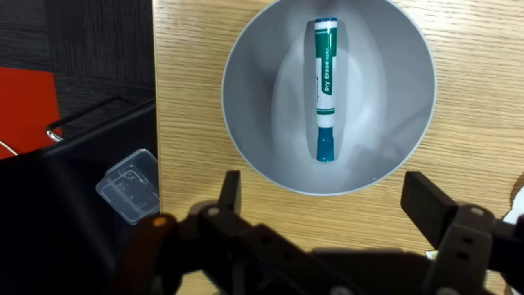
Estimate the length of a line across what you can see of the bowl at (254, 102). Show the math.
Physical size ≈ 17.1 cm
Edge pixels: (221, 97), (435, 97)
Size in the image = 435 - 221 = 214 px
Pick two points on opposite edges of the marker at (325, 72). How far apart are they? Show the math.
Physical size ≈ 13.1 cm
Edge pixels: (325, 18), (325, 162)
Size in the image = 162 - 18 = 144 px
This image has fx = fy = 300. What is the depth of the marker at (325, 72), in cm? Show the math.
Depth = focal length × physical size / size in the image = 300 × 13.1 / 144 = 27.3 cm
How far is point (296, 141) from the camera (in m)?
0.315
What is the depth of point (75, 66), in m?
1.061
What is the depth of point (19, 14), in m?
1.024
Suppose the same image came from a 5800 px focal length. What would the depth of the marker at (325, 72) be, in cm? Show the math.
Depth = focal length × physical size / size in the image = 5800 × 13.1 / 144 = 527.6 cm
